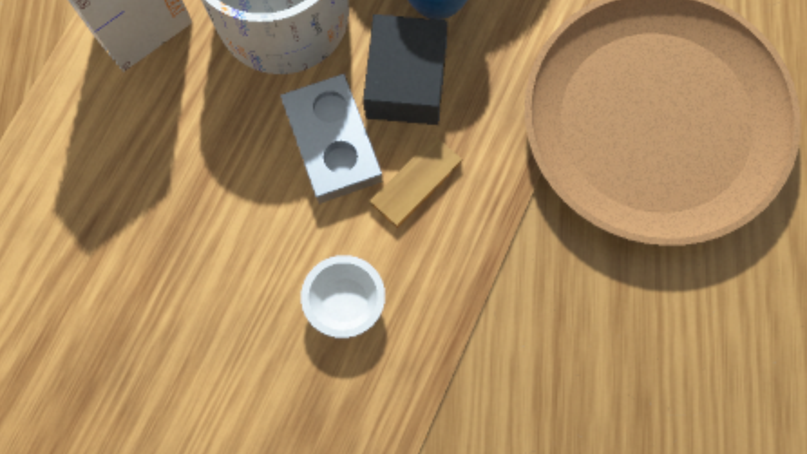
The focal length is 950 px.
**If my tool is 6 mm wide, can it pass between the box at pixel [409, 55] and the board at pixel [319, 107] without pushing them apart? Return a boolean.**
False

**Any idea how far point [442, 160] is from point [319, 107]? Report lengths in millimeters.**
88

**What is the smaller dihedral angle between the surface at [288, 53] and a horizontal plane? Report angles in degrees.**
88

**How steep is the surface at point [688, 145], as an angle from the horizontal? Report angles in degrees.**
0

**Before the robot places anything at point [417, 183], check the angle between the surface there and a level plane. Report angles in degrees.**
0

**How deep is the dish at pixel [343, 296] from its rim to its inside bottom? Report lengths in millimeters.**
13

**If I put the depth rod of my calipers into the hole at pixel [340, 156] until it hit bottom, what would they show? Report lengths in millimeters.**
12

